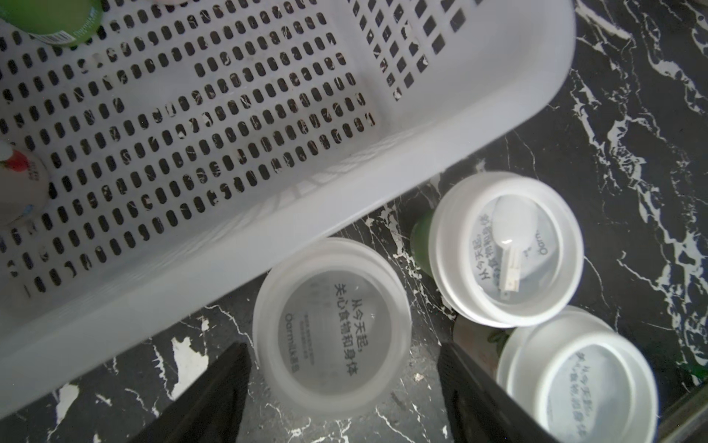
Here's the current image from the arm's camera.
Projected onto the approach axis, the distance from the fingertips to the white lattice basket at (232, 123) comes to 0.117 m.
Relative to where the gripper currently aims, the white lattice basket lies 0.079 m left and 0.064 m up.
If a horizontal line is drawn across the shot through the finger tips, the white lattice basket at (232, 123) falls above it.
